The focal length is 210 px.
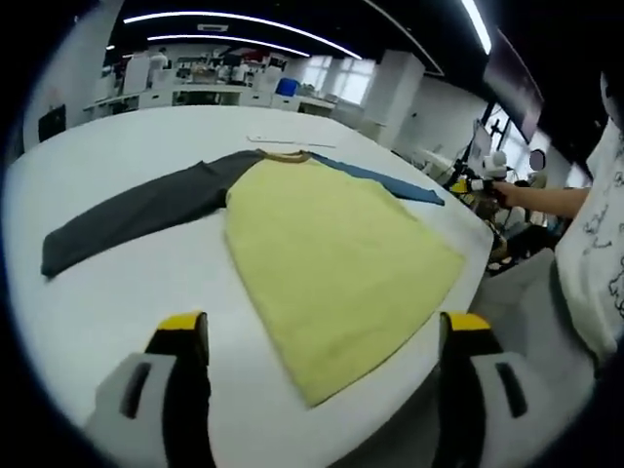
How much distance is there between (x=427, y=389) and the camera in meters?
0.137

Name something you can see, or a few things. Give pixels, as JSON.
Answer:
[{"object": "table", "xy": [117, 292]}]

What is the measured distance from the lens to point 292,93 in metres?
2.339

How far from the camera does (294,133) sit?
2.137 ft

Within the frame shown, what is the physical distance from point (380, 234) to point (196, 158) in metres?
0.371

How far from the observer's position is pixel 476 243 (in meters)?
0.450

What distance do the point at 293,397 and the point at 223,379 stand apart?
54mm

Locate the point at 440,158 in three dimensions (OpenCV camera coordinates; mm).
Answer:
(1489, -888, 2183)

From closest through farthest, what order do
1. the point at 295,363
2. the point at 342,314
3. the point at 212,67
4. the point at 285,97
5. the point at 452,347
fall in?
the point at 452,347 → the point at 295,363 → the point at 342,314 → the point at 285,97 → the point at 212,67

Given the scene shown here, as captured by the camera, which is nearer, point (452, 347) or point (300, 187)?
point (452, 347)

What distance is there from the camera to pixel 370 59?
4254 mm

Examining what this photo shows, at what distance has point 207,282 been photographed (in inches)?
6.58

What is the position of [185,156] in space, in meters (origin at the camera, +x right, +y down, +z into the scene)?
(-0.273, -0.145, 0.328)

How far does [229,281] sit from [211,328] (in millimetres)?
52

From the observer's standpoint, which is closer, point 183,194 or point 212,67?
point 183,194

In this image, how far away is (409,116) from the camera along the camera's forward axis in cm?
450.2

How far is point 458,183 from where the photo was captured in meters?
0.476

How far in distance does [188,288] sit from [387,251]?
0.843ft
